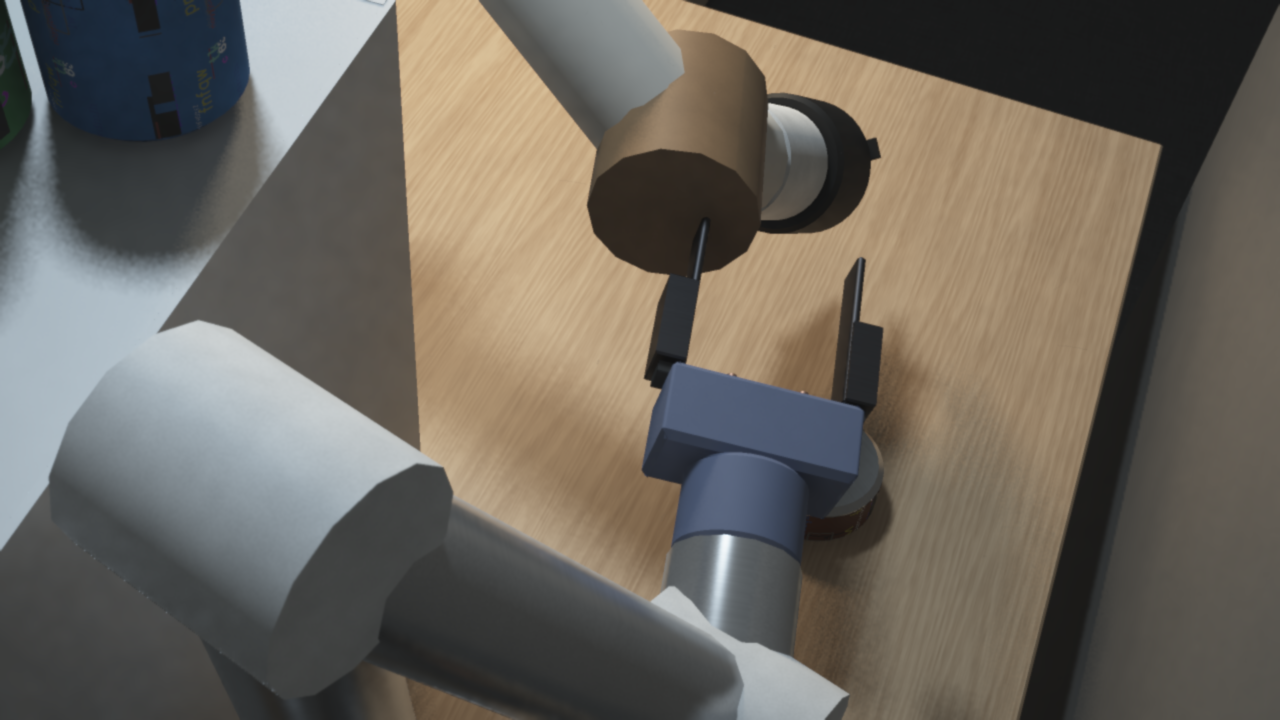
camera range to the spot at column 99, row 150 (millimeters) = 589
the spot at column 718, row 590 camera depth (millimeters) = 623
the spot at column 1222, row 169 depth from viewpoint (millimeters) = 1116
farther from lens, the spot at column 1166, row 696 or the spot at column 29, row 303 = spot at column 1166, row 696
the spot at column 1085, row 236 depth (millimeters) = 1152
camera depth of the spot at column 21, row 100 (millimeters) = 582
